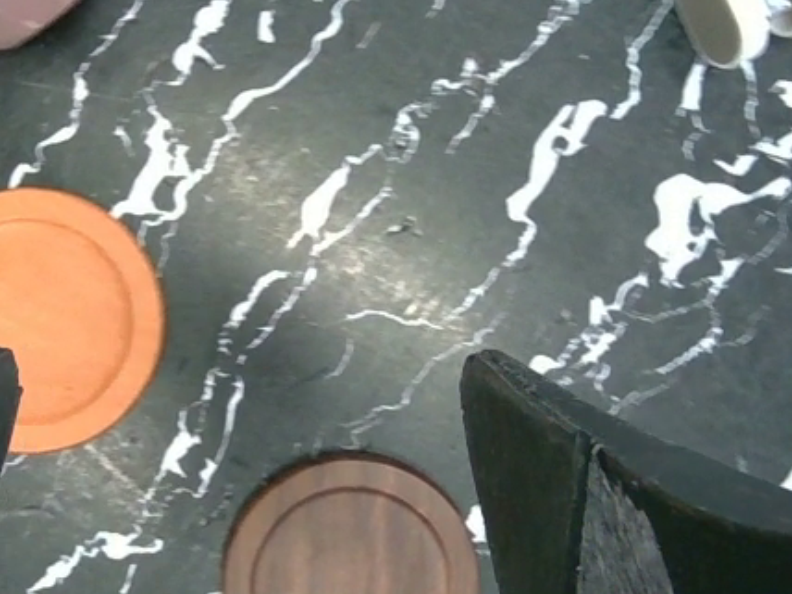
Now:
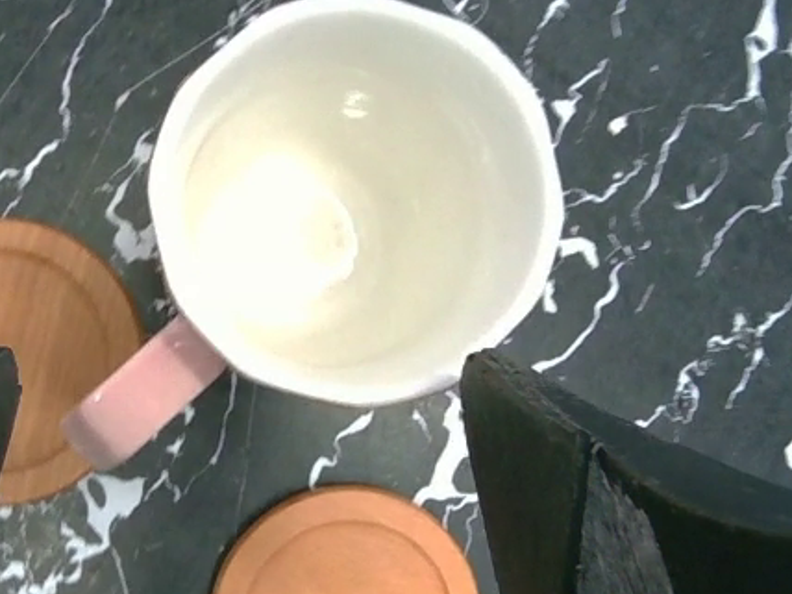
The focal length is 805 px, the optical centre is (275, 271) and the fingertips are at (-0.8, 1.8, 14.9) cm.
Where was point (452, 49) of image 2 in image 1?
out of view
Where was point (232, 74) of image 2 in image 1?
out of view
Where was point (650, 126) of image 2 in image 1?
out of view
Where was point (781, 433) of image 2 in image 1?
[505, 184]
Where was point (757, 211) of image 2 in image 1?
out of view
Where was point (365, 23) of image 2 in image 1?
out of view
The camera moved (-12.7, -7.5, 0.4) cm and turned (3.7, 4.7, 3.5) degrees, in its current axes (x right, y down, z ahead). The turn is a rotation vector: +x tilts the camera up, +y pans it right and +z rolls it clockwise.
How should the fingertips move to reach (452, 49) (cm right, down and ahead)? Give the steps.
Match in image 1: out of view, so can't triangulate
Estimated depth: about 16.5 cm
Right of the camera = (x - centre x) * depth / focal length = (452 - 275) * 16.5 / 805 = 3.6 cm
Down from the camera = (y - centre y) * depth / focal length = (49 - 271) * 16.5 / 805 = -4.6 cm
From the fingertips = (right, down, depth) - fingertips = (3.6, -4.6, 16.5) - (-0.8, 1.8, 14.9) = (4.4, -6.4, 1.6) cm
Between the fingers? no
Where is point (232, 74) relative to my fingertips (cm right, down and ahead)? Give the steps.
Match in image 1: out of view, so can't triangulate
Estimated depth: about 16.2 cm
Right of the camera = (x - centre x) * depth / focal length = (232 - 275) * 16.2 / 805 = -0.9 cm
Down from the camera = (y - centre y) * depth / focal length = (74 - 271) * 16.2 / 805 = -4.0 cm
From the fingertips = (right, down, depth) - fingertips = (-0.9, -4.0, 16.2) - (-0.8, 1.8, 14.9) = (-0.1, -5.8, 1.3) cm
Between the fingers? no
